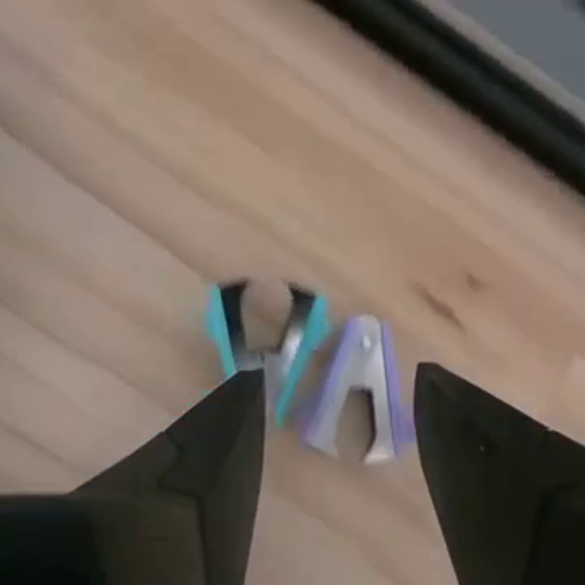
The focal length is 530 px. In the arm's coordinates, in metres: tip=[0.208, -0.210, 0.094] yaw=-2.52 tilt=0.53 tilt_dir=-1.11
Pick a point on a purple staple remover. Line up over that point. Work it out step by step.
Purple staple remover: pixel (361, 371)
Where the gripper would land: (297, 385)
Error right in the picture: about 0.026 m
Error up in the picture: about 0.006 m
Picture right, in the arm's axes = (cos(yaw), sin(yaw)) = (cos(-2.52), sin(-2.52)) = (-0.813, -0.582)
Picture up, in the arm's axes = (-sin(yaw), cos(yaw)) = (0.582, -0.813)
Move = error right * picture right + error up * picture up = 0.026 * (-0.813, -0.582) + 0.006 * (0.582, -0.813) = (-0.018, -0.020) m
New position = tip + move = (0.208, -0.210) + (-0.018, -0.020) = (0.190, -0.230) m
Distance to move = sqrt((-0.018)^2 + (-0.020)^2) = 0.027 m
Lined up already (within 0.02 m)? 0.027 >= 0.02, so no
